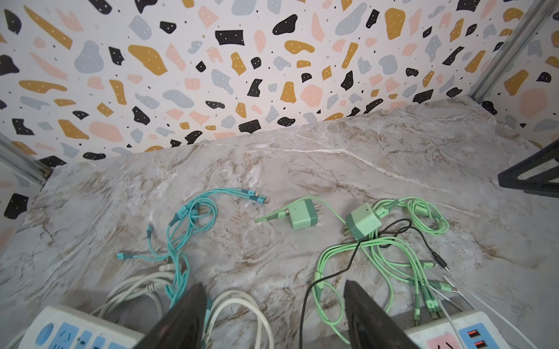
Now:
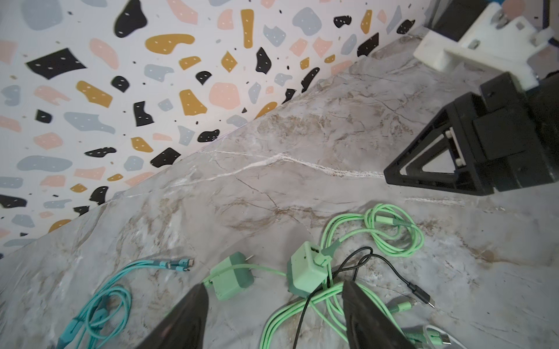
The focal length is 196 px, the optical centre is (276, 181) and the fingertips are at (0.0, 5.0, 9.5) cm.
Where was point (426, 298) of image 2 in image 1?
[444, 264]
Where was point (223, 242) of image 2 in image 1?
[293, 194]
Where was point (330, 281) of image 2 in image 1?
[376, 236]
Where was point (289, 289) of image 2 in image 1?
[343, 234]
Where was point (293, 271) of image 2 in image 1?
[354, 219]
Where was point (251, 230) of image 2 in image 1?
[316, 192]
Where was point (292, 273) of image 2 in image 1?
[353, 220]
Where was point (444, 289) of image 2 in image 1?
[457, 264]
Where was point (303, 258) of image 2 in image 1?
[365, 210]
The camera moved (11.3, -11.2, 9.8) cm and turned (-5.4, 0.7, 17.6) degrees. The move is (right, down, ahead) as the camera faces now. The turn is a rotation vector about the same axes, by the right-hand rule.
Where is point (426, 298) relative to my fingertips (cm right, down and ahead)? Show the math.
Same point in image 1: (444, 264)
Lens distortion: small
Corrected for the turn = (444, 264) rotated by (5.4, -0.7, -17.6) degrees = (450, 191)
Disparity in y = 191 - 298 = -107 px
Pixels from centre = 191 - 181 = 10 px
Depth = (focal length * move down - pixels from centre * move ahead) / disparity = (196 * (-11.2) - 10 * 9.8) / (-107) = (-2195.2 - 98) / (-107) = -2293.2 / (-107) = 21.4 cm
Right of the camera ~ 16.5 cm
Down from the camera ~ 12.0 cm
Offset = (right, down, depth) - fingertips = (16.5, 12.0, 21.4) - (0.0, 5.0, 9.5) = (16.5, 7.0, 11.9) cm
If I closed now, would that point be between the fingertips? no
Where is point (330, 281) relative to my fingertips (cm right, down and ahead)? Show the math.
Same point in image 1: (376, 236)
Lens distortion: small
Corrected for the turn = (376, 236) rotated by (5.4, -0.7, -17.6) degrees = (381, 185)
Disparity in y = 185 - 281 = -96 px
Pixels from centre = 185 - 181 = 4 px
Depth = (focal length * move down - pixels from centre * move ahead) / disparity = (196 * (-11.2) - 4 * 9.8) / (-96) = (-2195.2 - 39.2) / (-96) = -2234.4 / (-96) = 23.3 cm
Right of the camera ~ 6.5 cm
Down from the camera ~ 11.2 cm
Offset = (right, down, depth) - fingertips = (6.5, 11.2, 23.3) - (0.0, 5.0, 9.5) = (6.5, 6.2, 13.8) cm
If I closed now, would that point be between the fingertips? no
